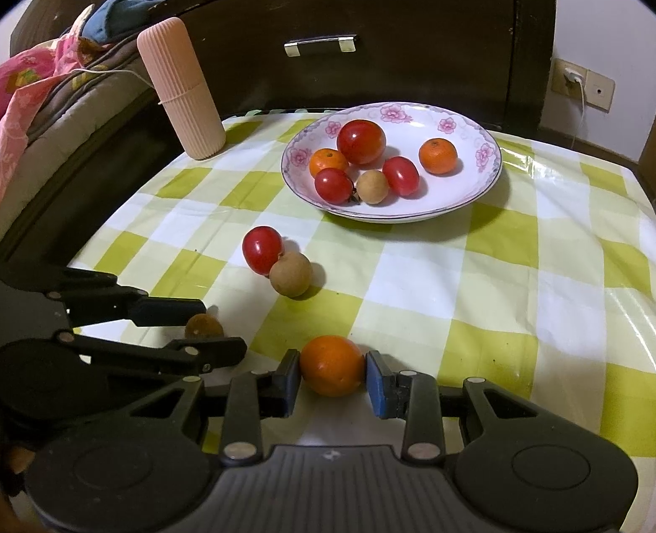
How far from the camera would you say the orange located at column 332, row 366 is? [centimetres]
12.8 centimetres.
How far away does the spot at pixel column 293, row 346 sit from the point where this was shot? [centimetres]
18.6 centimetres.
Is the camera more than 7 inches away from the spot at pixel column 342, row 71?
Yes.
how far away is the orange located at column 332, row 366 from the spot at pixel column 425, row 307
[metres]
0.082 metres.
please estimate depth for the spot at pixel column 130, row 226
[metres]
0.303 metres.
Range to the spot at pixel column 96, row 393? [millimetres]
79 millimetres.
